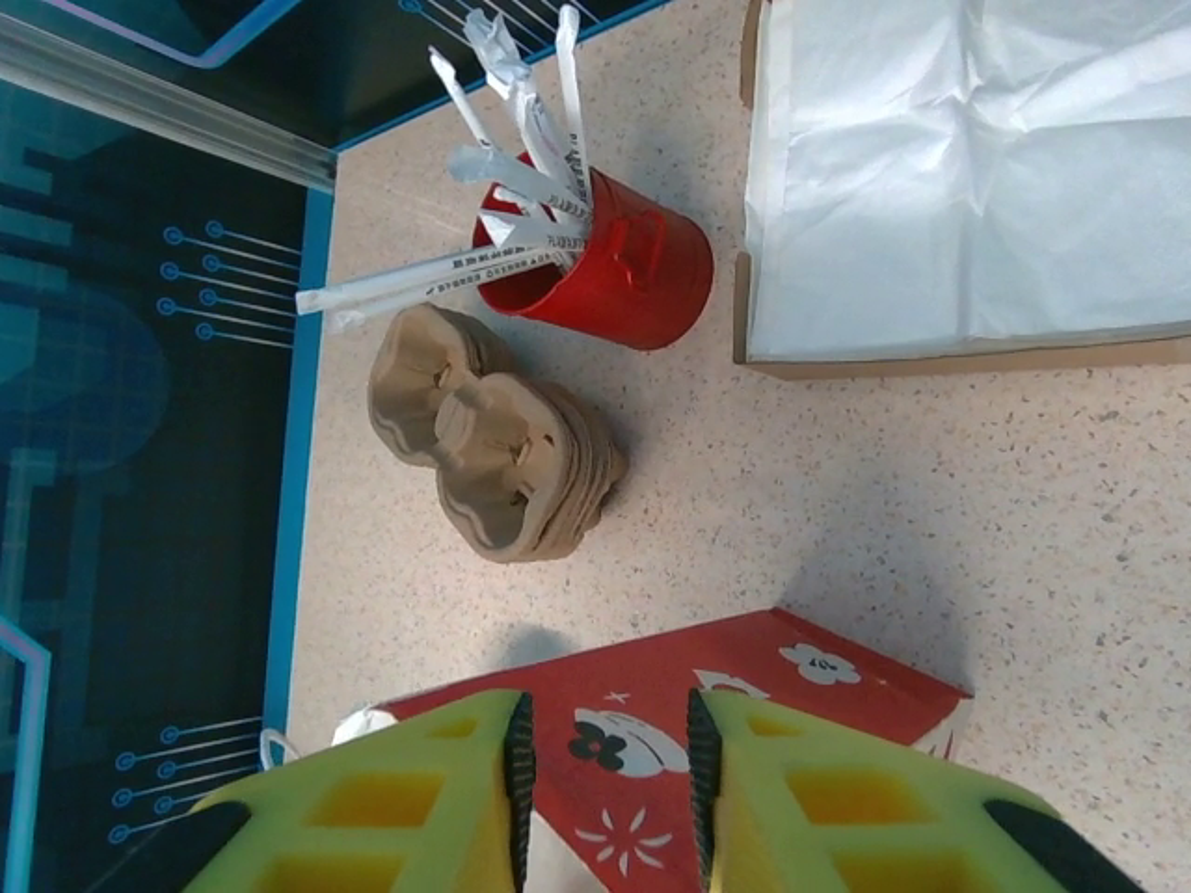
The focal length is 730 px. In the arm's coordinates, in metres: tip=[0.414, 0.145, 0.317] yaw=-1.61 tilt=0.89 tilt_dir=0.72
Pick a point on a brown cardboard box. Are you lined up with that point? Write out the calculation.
Brown cardboard box: at (1156, 352)
Spot straight below the gripper: (1051, 601)
Gap right in the image ≈ 0.048 m
Gap up in the image ≈ 0.099 m
Image right, in the arm's axes = (cos(yaw), sin(yaw)) = (cos(-1.61), sin(-1.61)) = (-0.039, -0.999)
Image up, in the arm's axes = (-sin(yaw), cos(yaw)) = (0.999, -0.039)
Move = gap right × image right + gap up × image up = 0.048 × (-0.039, -0.999) + 0.099 × (0.999, -0.039) = (0.097, -0.052) m
Goal = tip + move = (0.414, 0.145) + (0.097, -0.052) = (0.511, 0.093) m
Length of the move = √(0.097² + (-0.052)²) = 0.110 m
Lined up (within 0.02 m)? 0.110 ≥ 0.02, so no
